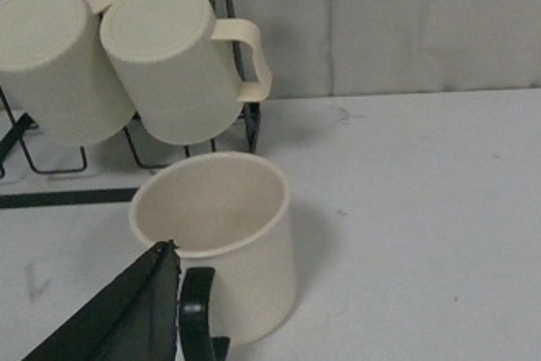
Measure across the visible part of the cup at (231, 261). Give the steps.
True size ≈ 11.9 cm
Opposite edges: (189, 157), (262, 335)
Apparent size = sqrt((262 - 189)^2 + (335 - 157)^2) = 192 px
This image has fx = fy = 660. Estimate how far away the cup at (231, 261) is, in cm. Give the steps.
Distance from the camera = focal length * true size / apparent size = 660 * 11.9 / 192 = 40.9 cm
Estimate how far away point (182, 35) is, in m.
0.427
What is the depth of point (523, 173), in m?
0.542
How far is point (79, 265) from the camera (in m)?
0.461
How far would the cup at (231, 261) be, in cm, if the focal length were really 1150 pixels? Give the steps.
Distance from the camera = focal length * true size / apparent size = 1150 * 11.9 / 192 = 71.3 cm
